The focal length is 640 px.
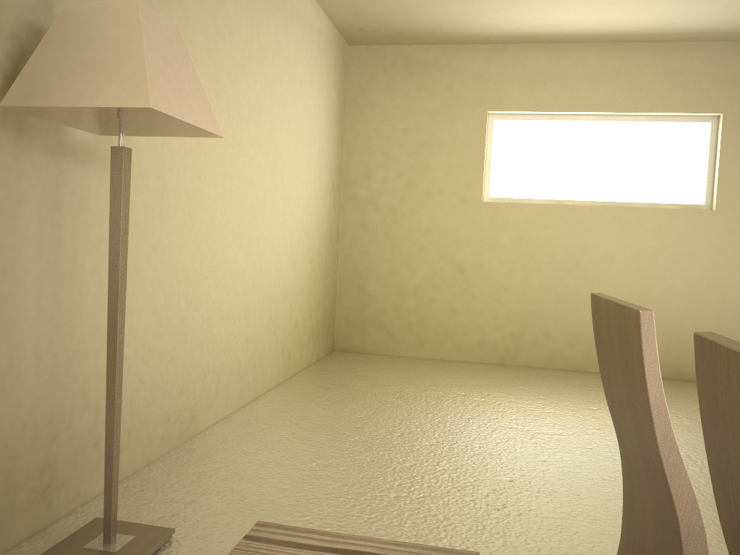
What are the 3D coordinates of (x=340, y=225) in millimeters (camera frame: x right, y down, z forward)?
(-289, -510, 6321)

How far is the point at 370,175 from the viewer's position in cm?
624

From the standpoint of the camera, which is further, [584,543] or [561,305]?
[561,305]

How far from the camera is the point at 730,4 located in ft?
15.6

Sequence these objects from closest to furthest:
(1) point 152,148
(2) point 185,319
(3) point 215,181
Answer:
(1) point 152,148, (2) point 185,319, (3) point 215,181

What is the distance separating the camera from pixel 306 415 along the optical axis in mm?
3983

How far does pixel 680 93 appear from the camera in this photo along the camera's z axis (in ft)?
18.6

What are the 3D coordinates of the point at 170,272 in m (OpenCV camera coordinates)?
(-0.96, -0.02, 3.09)

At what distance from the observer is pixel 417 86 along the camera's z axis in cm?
612

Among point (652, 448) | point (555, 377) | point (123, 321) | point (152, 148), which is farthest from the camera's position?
point (555, 377)

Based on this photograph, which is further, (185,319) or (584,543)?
(185,319)

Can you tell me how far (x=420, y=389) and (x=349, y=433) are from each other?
130 centimetres

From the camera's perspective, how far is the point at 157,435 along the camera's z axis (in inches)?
120

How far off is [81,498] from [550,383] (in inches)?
152

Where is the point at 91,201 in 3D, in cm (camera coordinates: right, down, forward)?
(-107, -29, 246)

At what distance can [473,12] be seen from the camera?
5192 millimetres

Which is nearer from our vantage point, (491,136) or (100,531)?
(100,531)

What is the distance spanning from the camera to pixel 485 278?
6.07 m

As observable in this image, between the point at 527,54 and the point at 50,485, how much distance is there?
524 centimetres

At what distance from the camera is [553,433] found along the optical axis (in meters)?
3.88

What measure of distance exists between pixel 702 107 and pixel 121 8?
5260 mm

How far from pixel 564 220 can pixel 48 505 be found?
15.9ft

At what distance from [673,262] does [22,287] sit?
529cm
